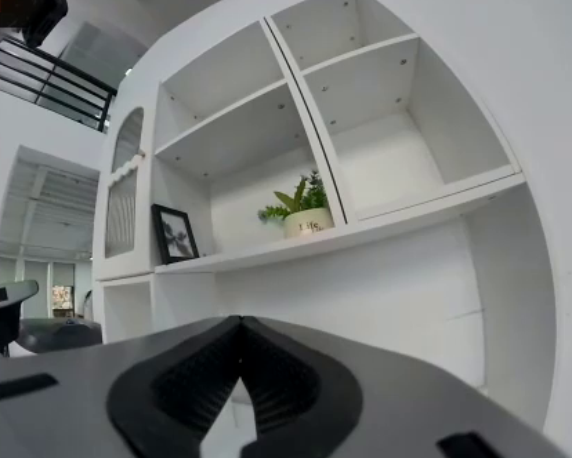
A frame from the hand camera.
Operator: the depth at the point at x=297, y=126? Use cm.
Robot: 50.3 centimeters
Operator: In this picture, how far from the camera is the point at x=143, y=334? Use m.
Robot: 0.548 meters
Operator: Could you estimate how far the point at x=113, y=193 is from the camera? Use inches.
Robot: 19.6 inches
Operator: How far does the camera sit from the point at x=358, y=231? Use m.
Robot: 0.289 meters
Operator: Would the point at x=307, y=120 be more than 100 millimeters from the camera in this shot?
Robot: yep
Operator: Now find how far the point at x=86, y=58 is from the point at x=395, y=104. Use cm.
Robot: 409.7 centimeters
